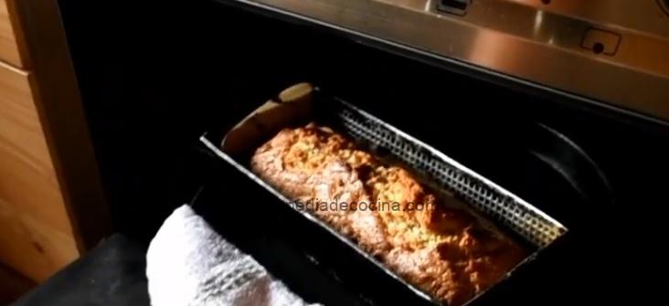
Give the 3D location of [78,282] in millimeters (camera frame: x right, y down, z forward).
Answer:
(-252, 128, 835)

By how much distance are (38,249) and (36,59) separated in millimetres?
321

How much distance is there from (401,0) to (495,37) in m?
0.07

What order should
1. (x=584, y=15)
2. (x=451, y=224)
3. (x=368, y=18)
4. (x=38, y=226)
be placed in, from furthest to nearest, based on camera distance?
1. (x=38, y=226)
2. (x=451, y=224)
3. (x=368, y=18)
4. (x=584, y=15)

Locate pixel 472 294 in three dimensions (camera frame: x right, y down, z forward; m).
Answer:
(0.11, 0.11, 0.66)

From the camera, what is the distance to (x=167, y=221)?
0.80m

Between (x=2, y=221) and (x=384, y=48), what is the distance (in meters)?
0.73

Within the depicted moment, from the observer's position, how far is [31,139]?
956 mm

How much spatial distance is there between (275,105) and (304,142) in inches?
1.9

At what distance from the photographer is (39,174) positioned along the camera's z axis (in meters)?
0.99

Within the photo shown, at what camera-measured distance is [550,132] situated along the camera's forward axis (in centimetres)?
64

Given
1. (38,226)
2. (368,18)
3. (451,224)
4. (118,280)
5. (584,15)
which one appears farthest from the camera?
(38,226)

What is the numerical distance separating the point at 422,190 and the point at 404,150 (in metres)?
0.06

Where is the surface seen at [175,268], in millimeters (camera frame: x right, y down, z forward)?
(-141, 102, 755)

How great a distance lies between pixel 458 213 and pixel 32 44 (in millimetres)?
468

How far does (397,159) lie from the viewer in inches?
30.5

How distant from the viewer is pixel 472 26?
0.52 meters

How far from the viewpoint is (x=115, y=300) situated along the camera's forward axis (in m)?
0.81

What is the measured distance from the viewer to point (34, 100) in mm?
907

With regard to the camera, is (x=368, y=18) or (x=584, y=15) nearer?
(x=584, y=15)

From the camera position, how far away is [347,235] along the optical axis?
2.32 ft

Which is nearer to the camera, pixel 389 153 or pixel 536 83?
pixel 536 83

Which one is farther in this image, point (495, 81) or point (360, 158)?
point (360, 158)
